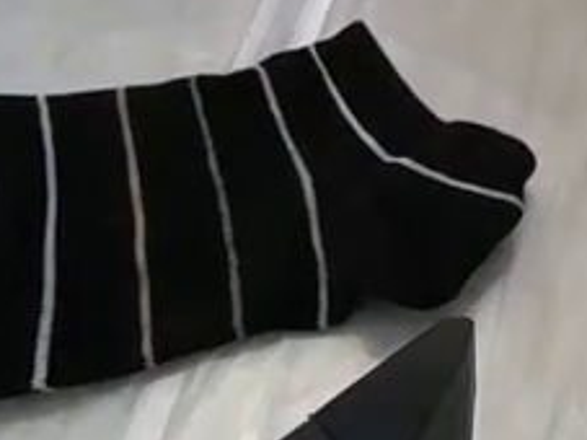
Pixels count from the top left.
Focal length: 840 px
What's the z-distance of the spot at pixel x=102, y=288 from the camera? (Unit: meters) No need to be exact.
That's 0.22 meters.
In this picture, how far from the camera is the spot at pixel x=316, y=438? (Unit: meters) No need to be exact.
The spot at pixel x=316, y=438 sits about 0.07 meters away.
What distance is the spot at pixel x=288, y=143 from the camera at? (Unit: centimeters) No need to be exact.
Approximately 23 centimeters.
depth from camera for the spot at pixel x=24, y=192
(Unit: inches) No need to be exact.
Its depth is about 9 inches.
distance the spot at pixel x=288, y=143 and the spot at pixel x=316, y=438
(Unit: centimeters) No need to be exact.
Around 16 centimeters, point to point.
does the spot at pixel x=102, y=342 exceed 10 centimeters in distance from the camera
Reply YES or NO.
YES
